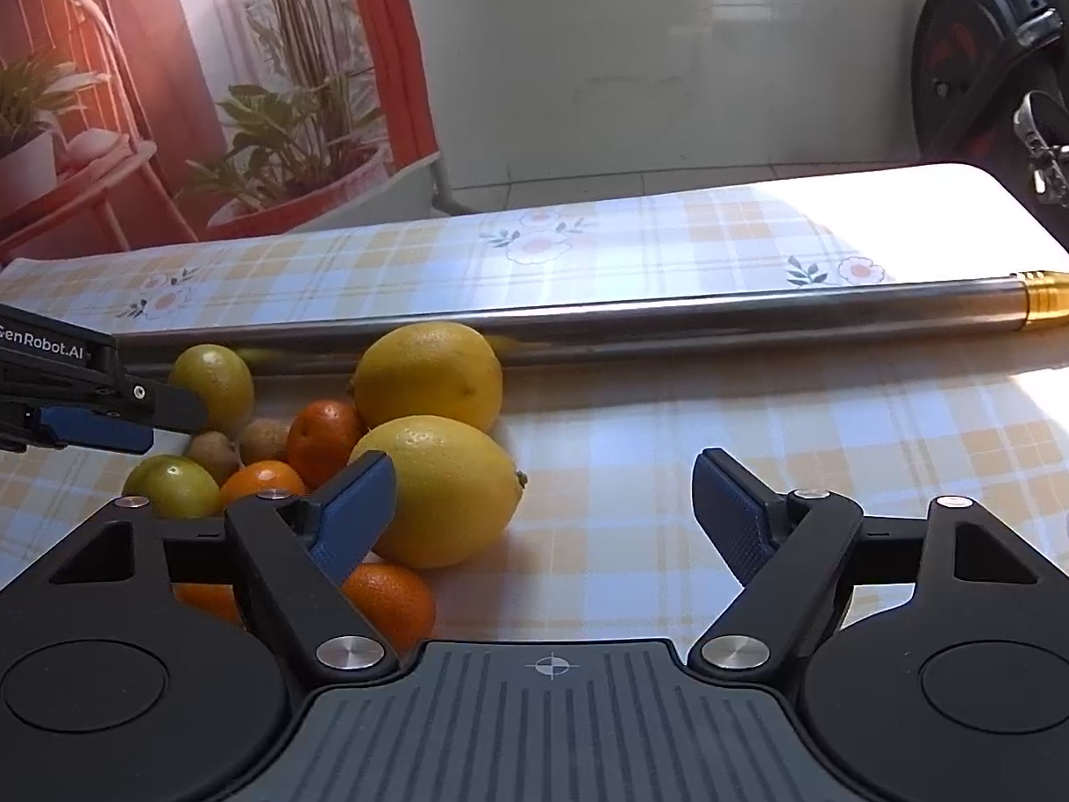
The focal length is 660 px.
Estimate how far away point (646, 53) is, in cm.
128.3
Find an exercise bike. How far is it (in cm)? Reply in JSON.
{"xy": [1005, 80], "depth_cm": 77.2}
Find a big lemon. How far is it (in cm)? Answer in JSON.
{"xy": [459, 488], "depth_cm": 21.4}
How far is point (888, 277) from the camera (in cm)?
32.9
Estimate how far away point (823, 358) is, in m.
0.29
